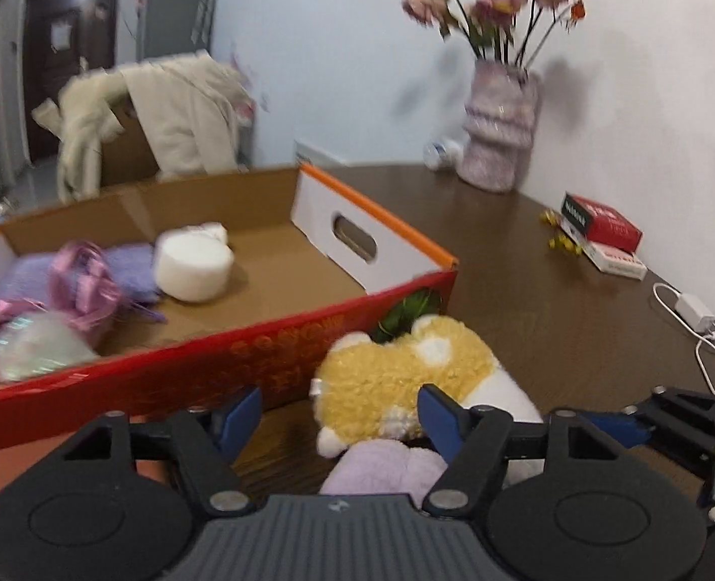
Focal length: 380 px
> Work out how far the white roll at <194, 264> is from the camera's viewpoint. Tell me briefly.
Approximately 0.256 metres.
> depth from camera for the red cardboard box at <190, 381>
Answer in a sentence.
I'd say 0.156 metres.
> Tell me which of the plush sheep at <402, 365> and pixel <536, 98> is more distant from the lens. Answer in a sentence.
It would be pixel <536, 98>.
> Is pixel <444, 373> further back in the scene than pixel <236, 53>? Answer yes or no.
No.
